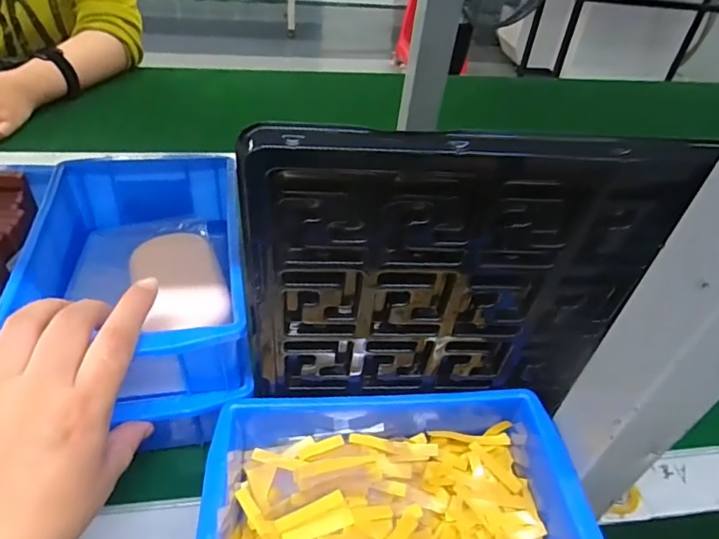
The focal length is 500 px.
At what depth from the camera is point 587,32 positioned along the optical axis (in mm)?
2462

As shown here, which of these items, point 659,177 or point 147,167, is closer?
point 659,177

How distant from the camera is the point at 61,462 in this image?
22.0 centimetres

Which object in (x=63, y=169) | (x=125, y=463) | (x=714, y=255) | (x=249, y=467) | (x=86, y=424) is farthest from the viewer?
(x=63, y=169)

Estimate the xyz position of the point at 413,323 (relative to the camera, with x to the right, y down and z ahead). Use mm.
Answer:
(28, 28, 268)

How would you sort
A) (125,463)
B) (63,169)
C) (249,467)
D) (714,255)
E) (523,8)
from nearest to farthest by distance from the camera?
(714,255)
(125,463)
(249,467)
(63,169)
(523,8)

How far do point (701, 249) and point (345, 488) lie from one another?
21.9 cm

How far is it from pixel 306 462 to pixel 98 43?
741 mm

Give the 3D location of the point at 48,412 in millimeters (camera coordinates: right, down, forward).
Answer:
(-139, 64, 222)

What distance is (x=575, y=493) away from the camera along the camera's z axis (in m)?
0.28

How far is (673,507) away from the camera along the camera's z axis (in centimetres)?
34.5

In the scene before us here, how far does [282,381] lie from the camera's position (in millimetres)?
302

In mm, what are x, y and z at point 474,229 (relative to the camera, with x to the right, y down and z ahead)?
(51, -18, 227)

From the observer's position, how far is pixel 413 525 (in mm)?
291

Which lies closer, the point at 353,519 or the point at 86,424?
the point at 86,424

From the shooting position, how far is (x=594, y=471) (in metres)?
0.28

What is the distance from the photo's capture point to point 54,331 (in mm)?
242

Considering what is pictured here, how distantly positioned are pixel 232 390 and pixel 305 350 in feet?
0.21

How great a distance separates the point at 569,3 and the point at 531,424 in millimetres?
2450

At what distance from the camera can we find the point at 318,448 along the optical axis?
0.32m

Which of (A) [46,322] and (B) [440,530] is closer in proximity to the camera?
(A) [46,322]

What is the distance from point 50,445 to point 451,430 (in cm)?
24.2

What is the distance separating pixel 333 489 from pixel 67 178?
301mm
